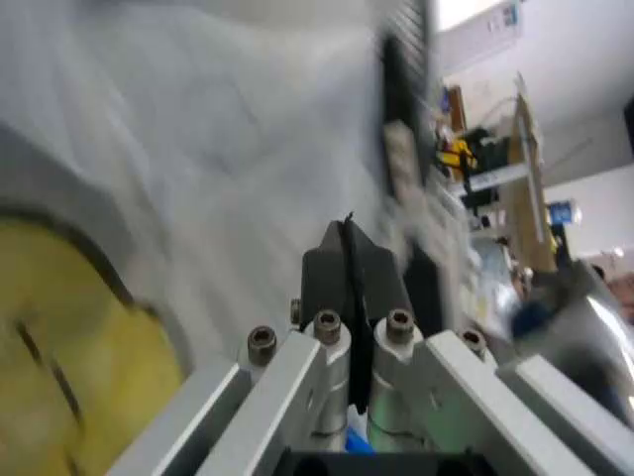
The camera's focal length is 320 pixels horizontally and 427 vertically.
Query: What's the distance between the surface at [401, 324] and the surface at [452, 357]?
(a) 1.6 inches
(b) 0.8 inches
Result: (b) 0.8 inches
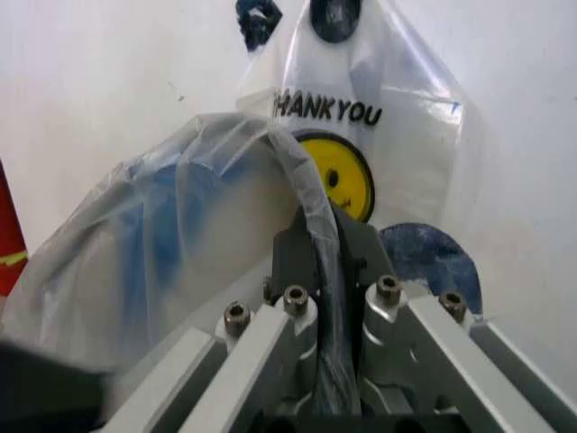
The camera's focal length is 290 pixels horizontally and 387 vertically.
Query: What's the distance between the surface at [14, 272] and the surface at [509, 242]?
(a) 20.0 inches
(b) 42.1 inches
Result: (b) 42.1 inches
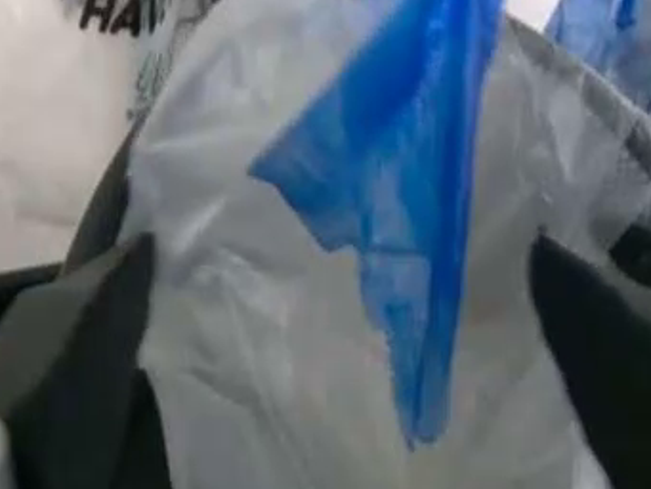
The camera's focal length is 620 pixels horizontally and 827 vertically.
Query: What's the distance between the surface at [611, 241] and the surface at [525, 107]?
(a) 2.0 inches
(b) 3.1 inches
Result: (a) 2.0 inches
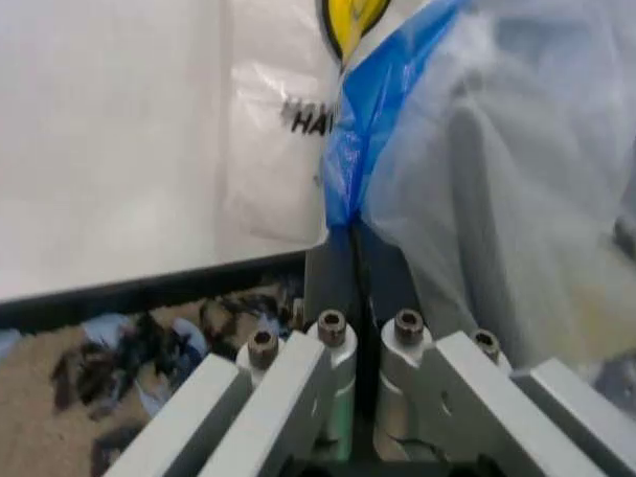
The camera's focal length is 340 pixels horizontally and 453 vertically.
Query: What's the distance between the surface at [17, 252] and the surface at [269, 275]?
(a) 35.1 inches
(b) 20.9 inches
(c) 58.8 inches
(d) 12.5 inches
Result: (d) 12.5 inches
